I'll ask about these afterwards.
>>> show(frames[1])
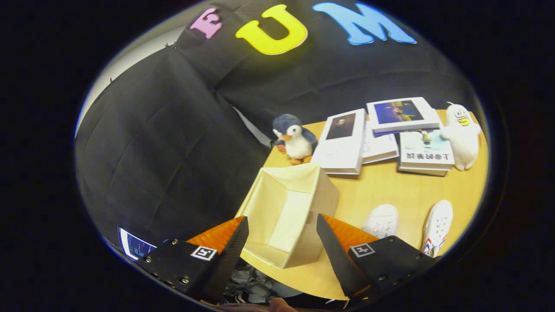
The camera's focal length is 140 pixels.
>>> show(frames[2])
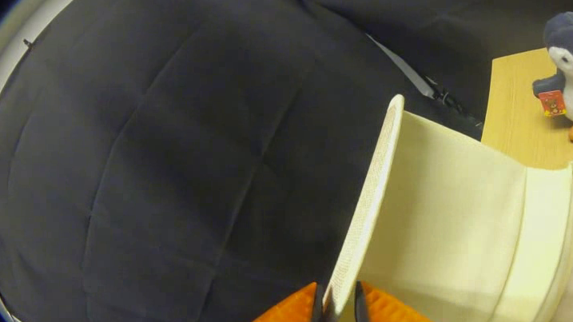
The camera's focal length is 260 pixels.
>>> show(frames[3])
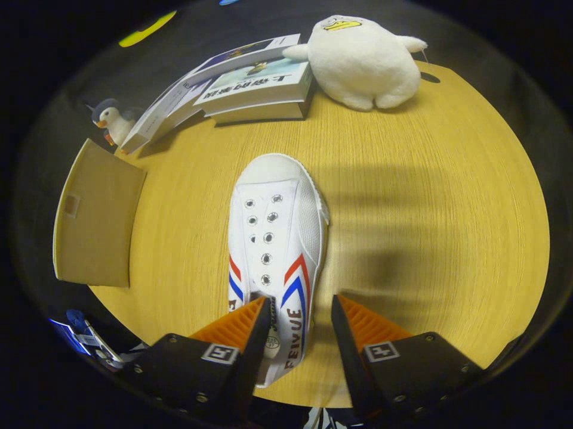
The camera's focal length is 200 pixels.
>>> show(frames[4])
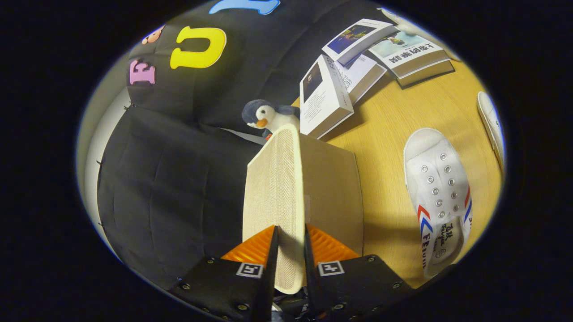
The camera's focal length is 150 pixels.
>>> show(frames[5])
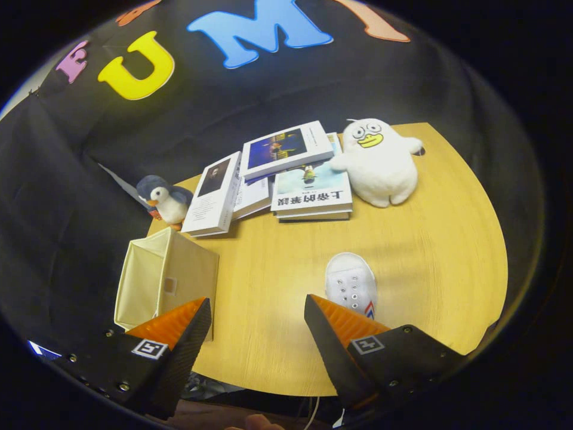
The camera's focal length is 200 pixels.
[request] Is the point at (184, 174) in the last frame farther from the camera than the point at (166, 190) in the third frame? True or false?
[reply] True
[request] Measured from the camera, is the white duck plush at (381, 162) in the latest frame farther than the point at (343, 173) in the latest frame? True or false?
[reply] False
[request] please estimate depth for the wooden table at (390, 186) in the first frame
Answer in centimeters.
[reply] 31.1 cm
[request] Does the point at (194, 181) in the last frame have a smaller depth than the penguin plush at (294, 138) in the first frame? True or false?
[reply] False
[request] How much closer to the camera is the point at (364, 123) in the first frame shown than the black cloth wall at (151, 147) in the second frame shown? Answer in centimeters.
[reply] 16.6 cm
